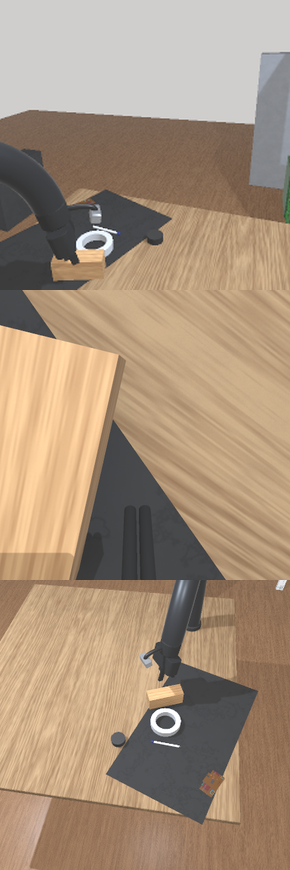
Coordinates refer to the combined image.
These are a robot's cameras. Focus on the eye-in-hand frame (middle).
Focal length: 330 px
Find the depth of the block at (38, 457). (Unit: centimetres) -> 14.1 cm
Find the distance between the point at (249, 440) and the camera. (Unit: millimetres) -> 200 mm
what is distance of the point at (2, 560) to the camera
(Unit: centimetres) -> 15.0 cm
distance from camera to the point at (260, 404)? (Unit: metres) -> 0.196 m
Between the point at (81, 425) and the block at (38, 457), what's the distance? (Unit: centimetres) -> 2.3 cm
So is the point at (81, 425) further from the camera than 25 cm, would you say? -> No
